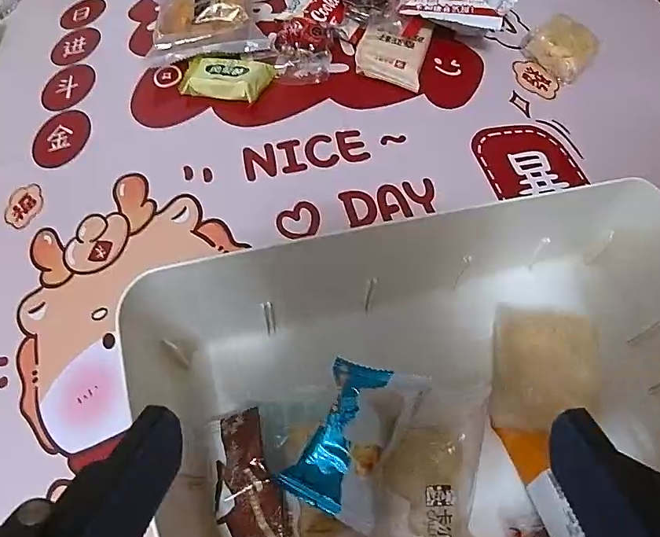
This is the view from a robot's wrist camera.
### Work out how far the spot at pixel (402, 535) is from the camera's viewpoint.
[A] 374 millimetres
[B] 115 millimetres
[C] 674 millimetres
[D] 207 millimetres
D

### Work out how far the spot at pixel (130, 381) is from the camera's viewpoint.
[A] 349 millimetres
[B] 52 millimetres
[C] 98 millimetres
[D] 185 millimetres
D

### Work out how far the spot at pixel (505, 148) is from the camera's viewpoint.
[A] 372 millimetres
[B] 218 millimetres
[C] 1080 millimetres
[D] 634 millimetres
A

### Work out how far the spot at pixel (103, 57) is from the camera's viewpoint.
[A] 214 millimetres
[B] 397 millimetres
B

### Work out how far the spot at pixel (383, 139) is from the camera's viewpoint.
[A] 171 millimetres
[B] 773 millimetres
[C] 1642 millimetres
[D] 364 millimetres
D

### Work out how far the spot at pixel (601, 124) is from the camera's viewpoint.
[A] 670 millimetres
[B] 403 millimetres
B

